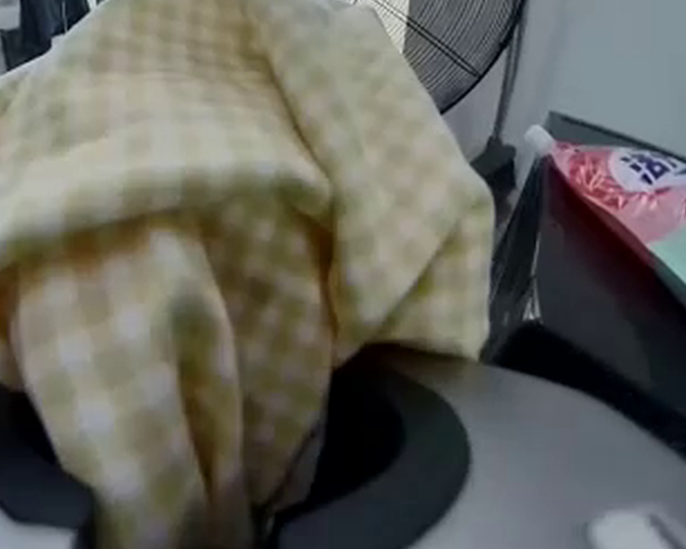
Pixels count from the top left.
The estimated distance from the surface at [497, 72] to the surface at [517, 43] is 7.8 centimetres.
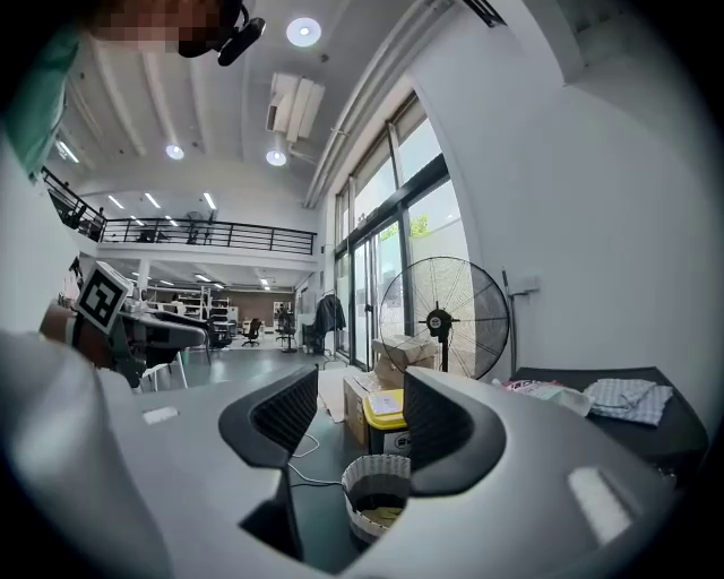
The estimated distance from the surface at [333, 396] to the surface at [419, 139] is 359.2 centimetres.
